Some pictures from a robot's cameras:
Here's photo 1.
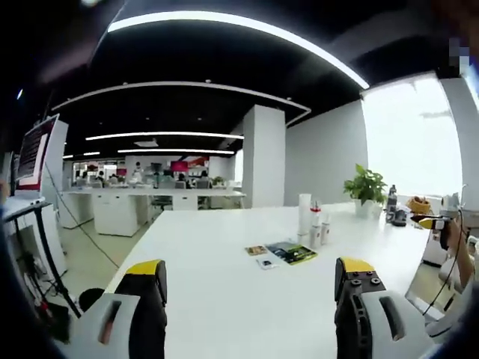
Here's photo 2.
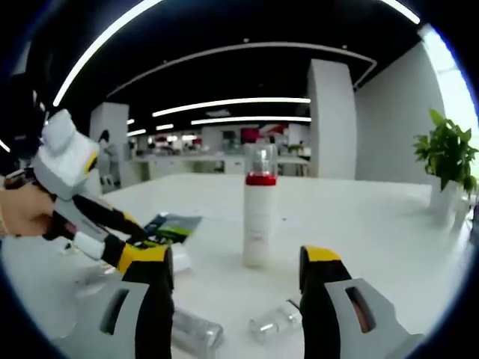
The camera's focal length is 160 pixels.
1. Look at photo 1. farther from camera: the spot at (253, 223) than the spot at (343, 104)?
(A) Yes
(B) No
B
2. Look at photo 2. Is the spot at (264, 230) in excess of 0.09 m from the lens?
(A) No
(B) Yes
B
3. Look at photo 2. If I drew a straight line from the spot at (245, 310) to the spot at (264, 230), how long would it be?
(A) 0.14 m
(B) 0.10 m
B
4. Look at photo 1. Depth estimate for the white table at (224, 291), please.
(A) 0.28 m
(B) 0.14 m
A
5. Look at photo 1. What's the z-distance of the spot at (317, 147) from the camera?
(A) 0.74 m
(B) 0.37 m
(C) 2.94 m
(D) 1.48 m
C
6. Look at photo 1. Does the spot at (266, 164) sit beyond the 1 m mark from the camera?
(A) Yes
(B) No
A
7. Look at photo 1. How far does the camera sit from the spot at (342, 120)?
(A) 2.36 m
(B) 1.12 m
A
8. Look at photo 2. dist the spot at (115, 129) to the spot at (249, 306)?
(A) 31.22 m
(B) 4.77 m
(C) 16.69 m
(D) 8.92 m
B
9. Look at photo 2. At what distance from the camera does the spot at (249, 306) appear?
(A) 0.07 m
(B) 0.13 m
B
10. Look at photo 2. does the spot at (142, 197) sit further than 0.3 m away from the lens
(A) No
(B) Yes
B
